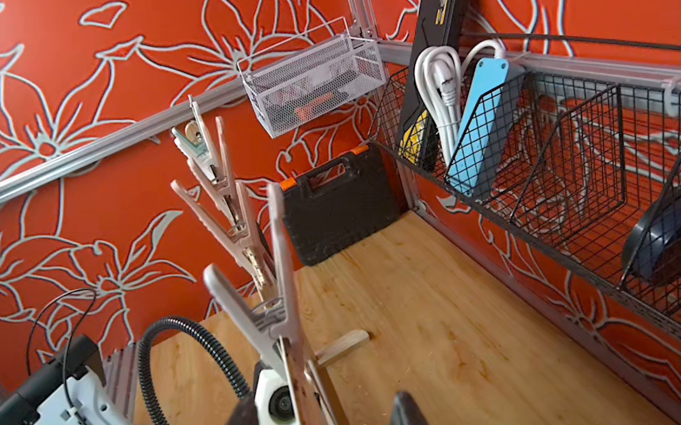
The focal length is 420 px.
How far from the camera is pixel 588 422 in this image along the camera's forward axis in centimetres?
56.5

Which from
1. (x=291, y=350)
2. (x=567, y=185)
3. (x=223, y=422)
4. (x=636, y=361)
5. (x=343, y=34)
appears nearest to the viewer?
(x=291, y=350)

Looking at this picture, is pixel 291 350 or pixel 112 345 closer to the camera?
pixel 291 350

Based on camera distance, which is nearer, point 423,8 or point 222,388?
point 423,8

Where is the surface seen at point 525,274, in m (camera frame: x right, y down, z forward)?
(0.328, 0.099, 0.775)

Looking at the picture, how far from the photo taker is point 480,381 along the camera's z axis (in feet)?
2.146

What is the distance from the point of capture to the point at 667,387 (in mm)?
575

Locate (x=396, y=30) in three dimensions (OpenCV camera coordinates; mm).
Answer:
(109, -339, 811)

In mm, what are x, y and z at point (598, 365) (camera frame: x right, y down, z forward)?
(358, 195, 618)

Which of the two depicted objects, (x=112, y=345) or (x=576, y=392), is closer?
(x=576, y=392)

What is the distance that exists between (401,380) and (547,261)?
0.965 ft

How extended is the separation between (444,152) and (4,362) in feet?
3.304

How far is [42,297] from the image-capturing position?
0.888 metres

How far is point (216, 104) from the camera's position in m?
0.853

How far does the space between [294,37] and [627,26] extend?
62.8cm

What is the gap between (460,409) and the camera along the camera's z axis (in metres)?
0.629

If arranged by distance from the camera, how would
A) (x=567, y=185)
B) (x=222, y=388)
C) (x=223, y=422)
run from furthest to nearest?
1. (x=222, y=388)
2. (x=223, y=422)
3. (x=567, y=185)

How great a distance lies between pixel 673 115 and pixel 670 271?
0.126m

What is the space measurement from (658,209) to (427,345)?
0.470 m

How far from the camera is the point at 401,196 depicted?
1078mm

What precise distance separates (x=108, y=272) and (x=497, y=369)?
0.793 m

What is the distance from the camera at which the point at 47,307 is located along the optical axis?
0.899 m

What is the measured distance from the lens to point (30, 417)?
383mm
